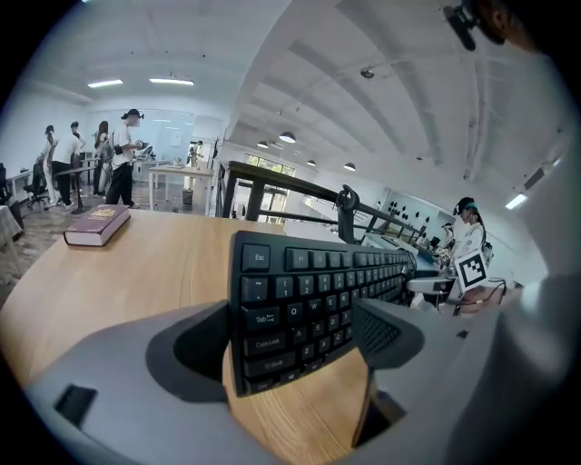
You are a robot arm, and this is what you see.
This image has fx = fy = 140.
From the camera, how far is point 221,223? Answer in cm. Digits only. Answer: 54.2
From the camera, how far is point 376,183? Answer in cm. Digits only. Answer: 546.8
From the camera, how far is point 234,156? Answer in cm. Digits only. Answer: 641.9
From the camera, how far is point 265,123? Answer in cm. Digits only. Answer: 524.0
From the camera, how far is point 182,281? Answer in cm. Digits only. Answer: 23.8
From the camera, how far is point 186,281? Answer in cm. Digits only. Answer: 24.0
